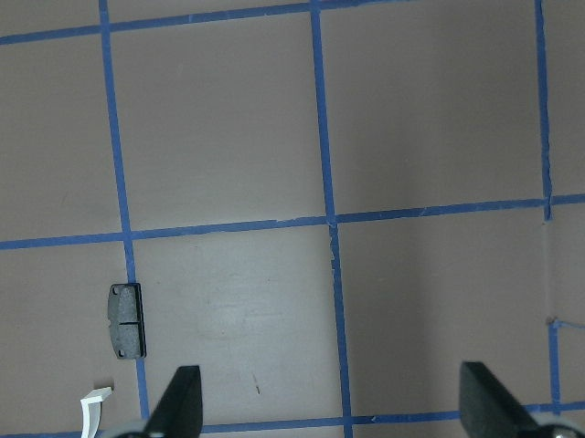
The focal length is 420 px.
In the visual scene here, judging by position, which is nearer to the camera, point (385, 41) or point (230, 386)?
point (385, 41)

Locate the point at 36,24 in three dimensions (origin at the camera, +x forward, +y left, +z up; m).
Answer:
(0.486, 0.298, 0.227)

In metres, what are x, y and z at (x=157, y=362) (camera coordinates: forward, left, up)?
(0.505, 0.163, -0.169)

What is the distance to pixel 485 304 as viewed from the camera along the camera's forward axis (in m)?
0.48

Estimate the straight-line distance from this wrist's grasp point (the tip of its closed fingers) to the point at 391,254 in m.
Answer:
0.34

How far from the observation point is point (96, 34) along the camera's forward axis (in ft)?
1.59

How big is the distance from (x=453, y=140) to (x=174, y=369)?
41.9cm

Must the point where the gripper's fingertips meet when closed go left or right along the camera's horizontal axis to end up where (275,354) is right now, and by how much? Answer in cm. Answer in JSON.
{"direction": "left", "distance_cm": 3.5}

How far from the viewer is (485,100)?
47.0cm

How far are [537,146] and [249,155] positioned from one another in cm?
32.1

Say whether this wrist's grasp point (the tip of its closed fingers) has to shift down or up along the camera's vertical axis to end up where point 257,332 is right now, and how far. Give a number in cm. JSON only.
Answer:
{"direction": "down", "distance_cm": 7.4}

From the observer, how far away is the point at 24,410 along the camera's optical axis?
0.52 m

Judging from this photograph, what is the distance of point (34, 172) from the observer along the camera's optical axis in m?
0.50

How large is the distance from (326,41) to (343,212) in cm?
19.2

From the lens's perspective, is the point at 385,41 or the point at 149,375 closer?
the point at 385,41

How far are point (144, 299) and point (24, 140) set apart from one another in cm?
23.5

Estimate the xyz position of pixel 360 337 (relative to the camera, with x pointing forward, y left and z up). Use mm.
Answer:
(492, -76, -135)

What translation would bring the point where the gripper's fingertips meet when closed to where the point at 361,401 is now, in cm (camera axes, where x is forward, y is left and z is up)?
(33.6, -6.6, -15.4)

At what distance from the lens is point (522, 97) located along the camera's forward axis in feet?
1.54

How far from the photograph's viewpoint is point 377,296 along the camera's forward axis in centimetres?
48.8

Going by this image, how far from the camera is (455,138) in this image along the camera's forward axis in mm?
474

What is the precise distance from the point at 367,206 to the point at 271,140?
13.3cm

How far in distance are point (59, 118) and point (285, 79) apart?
0.27m

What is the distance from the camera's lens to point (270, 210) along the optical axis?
0.49 m

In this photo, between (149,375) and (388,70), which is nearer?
(388,70)
